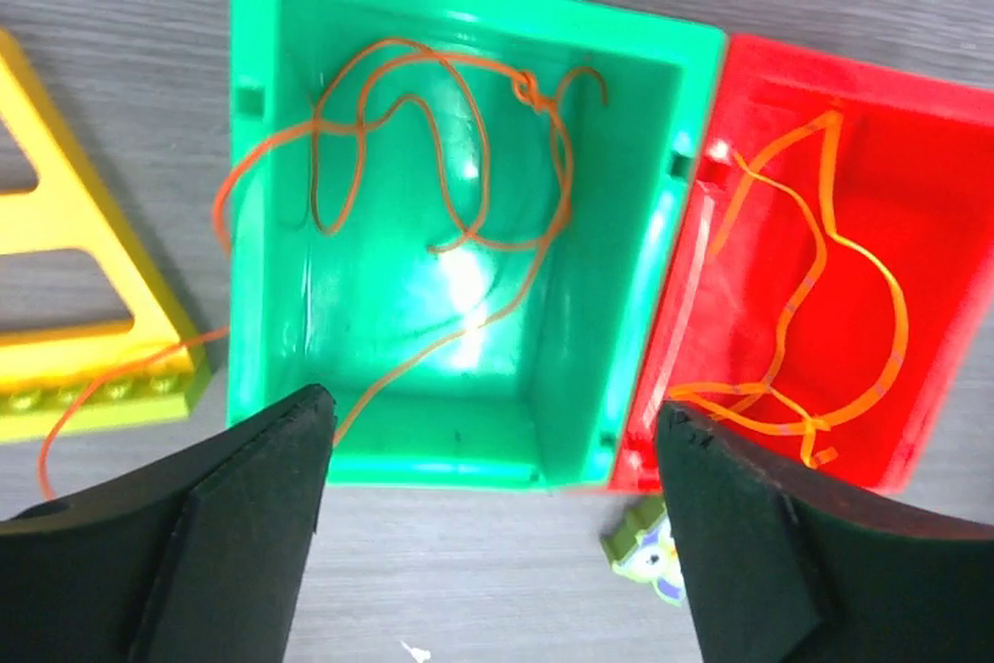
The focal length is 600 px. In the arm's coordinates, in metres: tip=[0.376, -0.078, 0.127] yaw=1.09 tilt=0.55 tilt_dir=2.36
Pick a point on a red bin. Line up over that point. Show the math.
Red bin: pixel (950, 148)
Where the gripper would land: (451, 289)
Gap right in the picture ≈ 0.166 m
Gap up in the picture ≈ 0.058 m
Picture right, in the arm's axes = (cos(yaw), sin(yaw)) = (cos(1.09), sin(1.09)) = (0.462, 0.887)
Picture up, in the arm's axes = (-sin(yaw), cos(yaw)) = (-0.887, 0.462)
Move = gap right · picture right + gap up · picture up = 0.166 · (0.462, 0.887) + 0.058 · (-0.887, 0.462) = (0.025, 0.174) m
Goal = tip + move = (0.376, -0.078) + (0.025, 0.174) = (0.401, 0.096) m
Distance to move = √(0.025² + 0.174²) = 0.176 m
Lined up to begin with (within 0.02 m)? 0.176 ≥ 0.02, so no
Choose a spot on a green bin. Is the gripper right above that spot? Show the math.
Green bin: pixel (503, 415)
Where the gripper would land: (451, 289)
Gap right in the picture ≈ 0.021 m
Gap up in the picture ≈ -0.056 m
Picture right, in the arm's axes = (cos(yaw), sin(yaw)) = (cos(1.09), sin(1.09)) = (0.462, 0.887)
Picture up, in the arm's axes = (-sin(yaw), cos(yaw)) = (-0.887, 0.462)
Move = gap right · picture right + gap up · picture up = 0.021 · (0.462, 0.887) + (-0.056) · (-0.887, 0.462) = (0.059, -0.007) m
Goal = tip + move = (0.376, -0.078) + (0.059, -0.007) = (0.435, -0.085) m
Distance to move = √(0.059² + (-0.007)²) = 0.059 m
Lined up (within 0.02 m)? 0.059 ≥ 0.02, so no
